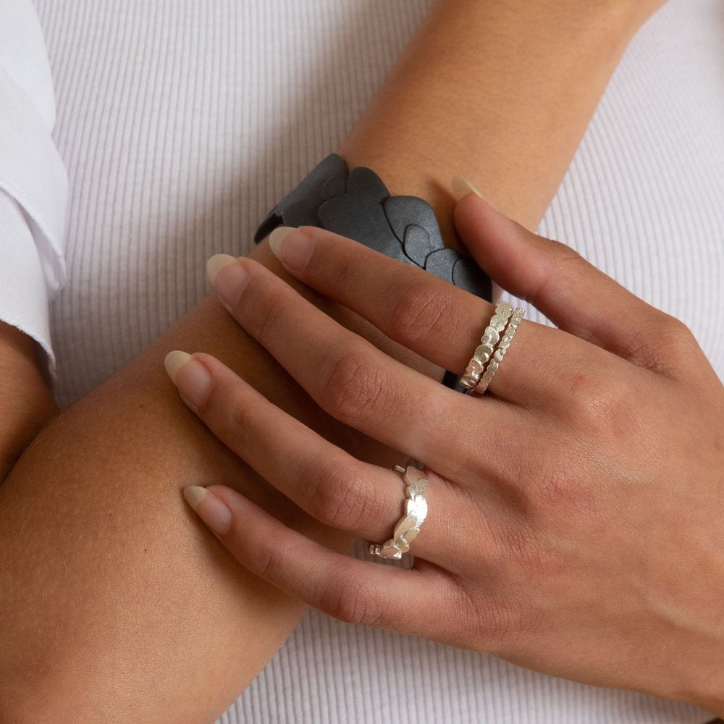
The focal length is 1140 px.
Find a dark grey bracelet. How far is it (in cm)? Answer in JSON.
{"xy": [376, 223], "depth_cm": 26.2}
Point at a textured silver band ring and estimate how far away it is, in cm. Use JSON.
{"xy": [408, 515], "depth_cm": 23.4}
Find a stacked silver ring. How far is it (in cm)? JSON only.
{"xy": [489, 348], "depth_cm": 24.0}
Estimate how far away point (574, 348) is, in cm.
24.6
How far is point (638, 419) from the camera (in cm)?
24.9
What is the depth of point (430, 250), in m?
0.263
